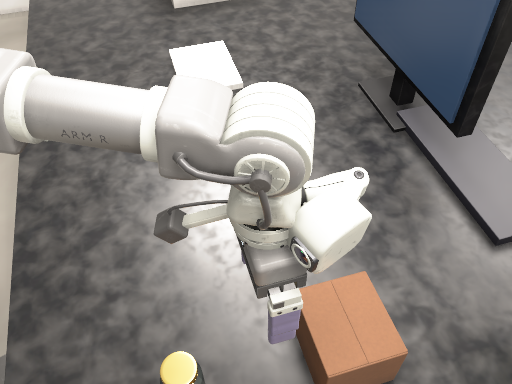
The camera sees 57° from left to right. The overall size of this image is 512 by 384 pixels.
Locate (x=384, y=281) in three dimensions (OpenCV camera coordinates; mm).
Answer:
(230, 160, 839)

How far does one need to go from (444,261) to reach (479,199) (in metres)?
0.166

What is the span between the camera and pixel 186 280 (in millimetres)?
846

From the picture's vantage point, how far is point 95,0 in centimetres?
158.1

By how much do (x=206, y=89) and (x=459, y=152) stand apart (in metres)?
0.836

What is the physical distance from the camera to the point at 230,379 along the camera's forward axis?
0.726 m

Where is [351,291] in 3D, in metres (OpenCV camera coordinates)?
(0.145, 0.151, 0.712)

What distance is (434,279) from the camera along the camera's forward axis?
0.840 meters

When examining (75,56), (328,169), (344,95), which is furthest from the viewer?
(75,56)

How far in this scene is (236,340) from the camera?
2.521 feet

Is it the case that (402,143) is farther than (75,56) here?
No

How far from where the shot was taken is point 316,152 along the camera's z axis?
1.066 meters

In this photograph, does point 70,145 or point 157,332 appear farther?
point 70,145

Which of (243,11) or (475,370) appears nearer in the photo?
(475,370)

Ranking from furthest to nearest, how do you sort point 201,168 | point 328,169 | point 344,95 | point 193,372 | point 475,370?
point 344,95, point 328,169, point 475,370, point 193,372, point 201,168

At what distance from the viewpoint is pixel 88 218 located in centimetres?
94.6

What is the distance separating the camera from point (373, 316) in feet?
2.243

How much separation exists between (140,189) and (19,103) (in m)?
0.670

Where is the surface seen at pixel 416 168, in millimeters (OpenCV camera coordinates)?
(352, -52, 1028)

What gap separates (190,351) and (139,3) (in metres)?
1.230

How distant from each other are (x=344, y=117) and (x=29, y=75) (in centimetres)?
89.9

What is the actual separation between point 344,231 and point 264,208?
71 millimetres

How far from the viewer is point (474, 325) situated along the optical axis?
0.780m
